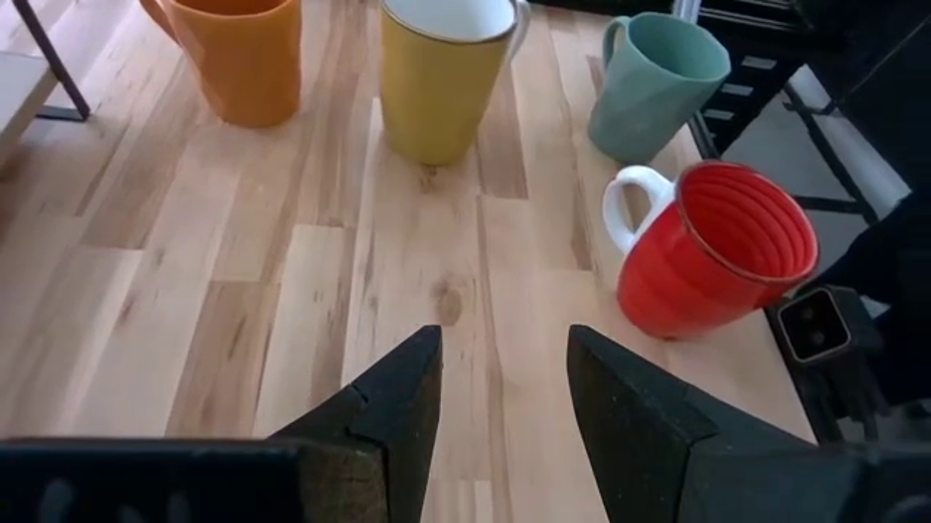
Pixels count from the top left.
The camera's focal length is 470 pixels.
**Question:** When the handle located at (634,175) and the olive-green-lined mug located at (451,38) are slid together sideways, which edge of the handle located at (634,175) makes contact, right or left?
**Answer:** Left.

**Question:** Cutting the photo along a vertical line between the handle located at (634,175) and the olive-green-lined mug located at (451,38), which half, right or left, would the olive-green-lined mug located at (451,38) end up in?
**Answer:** Left.

